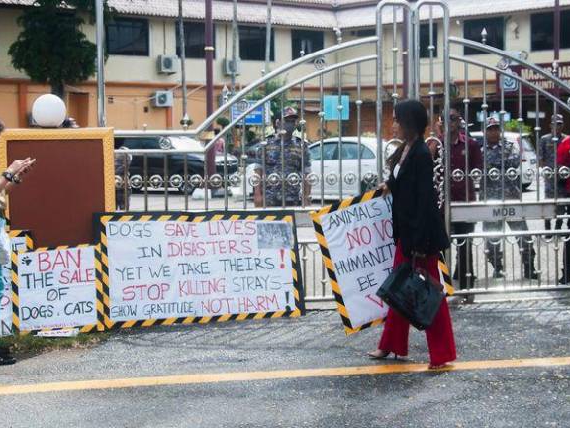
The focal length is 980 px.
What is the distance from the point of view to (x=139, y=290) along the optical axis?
7609 millimetres

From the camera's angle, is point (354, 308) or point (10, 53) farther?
point (10, 53)

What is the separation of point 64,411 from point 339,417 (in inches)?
60.6

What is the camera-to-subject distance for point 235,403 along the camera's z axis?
18.4ft

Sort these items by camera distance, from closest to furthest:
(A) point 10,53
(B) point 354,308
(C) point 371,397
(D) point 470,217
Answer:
(C) point 371,397 → (B) point 354,308 → (D) point 470,217 → (A) point 10,53

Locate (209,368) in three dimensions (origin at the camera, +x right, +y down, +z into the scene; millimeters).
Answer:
(-499, 1014, 6460)

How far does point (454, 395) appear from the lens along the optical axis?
5722mm

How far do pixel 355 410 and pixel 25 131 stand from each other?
3.72 metres

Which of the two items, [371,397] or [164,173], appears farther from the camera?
[164,173]

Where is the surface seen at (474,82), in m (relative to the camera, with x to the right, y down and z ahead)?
(2.18, -1.51, 11.26)

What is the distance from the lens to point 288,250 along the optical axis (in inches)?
310

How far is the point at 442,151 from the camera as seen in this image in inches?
324

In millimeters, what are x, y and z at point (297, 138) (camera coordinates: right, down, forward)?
(105, -643, 8320)

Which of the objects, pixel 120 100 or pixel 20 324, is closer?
pixel 20 324

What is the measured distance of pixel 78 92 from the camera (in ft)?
122

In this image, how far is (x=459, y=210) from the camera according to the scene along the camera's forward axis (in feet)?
27.6

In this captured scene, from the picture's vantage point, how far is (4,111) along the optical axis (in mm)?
35856

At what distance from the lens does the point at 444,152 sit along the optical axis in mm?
8210

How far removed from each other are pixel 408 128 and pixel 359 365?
1.60 m

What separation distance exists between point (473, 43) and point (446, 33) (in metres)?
0.31

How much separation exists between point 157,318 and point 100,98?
448 centimetres

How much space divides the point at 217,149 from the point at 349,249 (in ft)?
7.65

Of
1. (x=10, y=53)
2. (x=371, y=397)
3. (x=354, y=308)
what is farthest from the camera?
(x=10, y=53)
